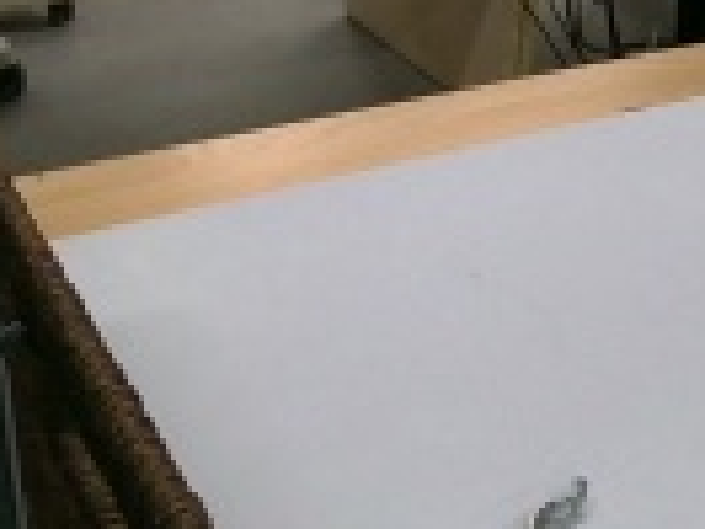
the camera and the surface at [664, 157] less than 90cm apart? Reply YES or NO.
YES
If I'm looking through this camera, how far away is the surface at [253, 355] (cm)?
The surface at [253, 355] sits about 42.0cm away.
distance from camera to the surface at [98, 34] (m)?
It's about 2.231m away.
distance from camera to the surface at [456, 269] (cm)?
Depth: 47.0cm.
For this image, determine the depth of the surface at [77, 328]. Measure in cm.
Roughly 22.1cm.
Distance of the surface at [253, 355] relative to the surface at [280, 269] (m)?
Roughly 0.057m in a straight line.
